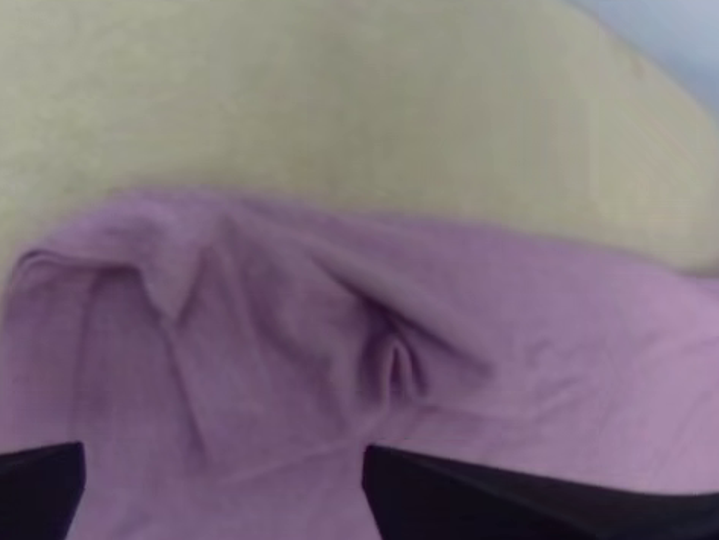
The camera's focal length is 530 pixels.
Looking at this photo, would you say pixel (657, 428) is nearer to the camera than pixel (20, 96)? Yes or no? No.
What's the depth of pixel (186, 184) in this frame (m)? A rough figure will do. 0.14 meters.
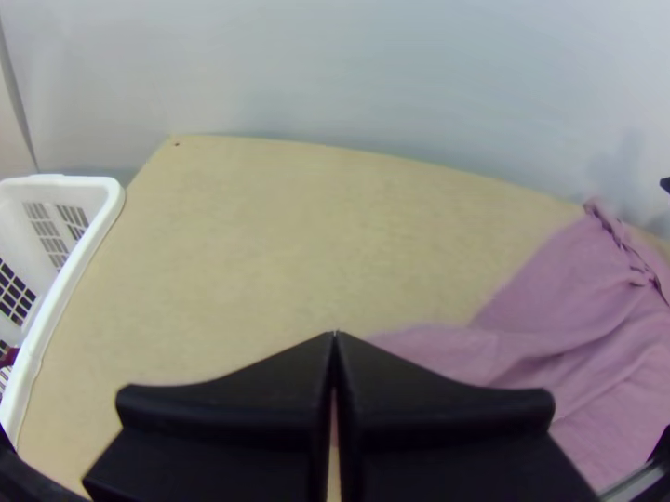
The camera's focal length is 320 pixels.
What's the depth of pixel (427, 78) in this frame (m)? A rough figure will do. 0.34 meters.
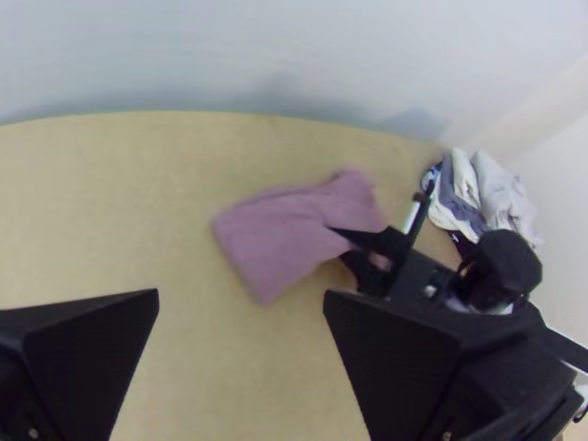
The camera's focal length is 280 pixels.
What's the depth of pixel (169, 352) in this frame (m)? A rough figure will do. 0.27 meters.
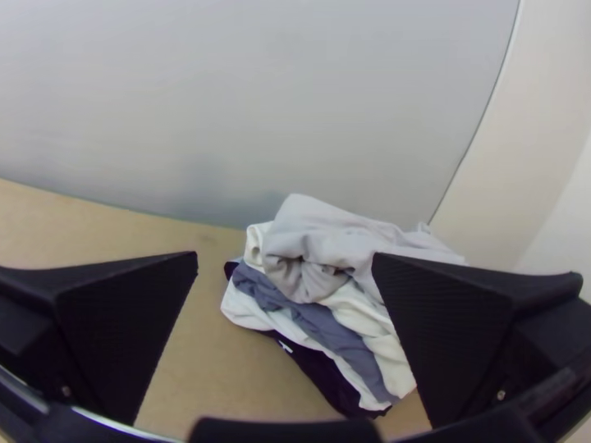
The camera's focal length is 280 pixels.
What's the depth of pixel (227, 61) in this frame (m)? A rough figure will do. 0.40 meters.
